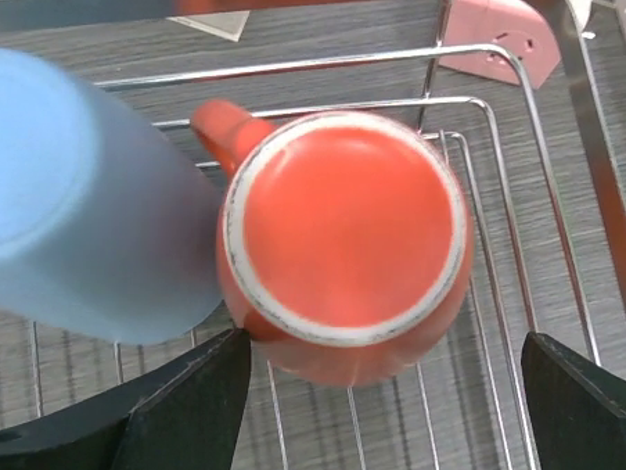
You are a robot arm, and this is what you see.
Which way to the light-blue cup at (83, 219) from the tool tip, left or right? Reply in plain English.
To center on the light-blue cup at (83, 219), the arm must translate left.
What's the horizontal offset of the glossy orange cup at (345, 230) from the tool tip in this view? Reply in plain English.
The left/right gap between the gripper fingers and the glossy orange cup at (345, 230) measures 0.01 meters left.
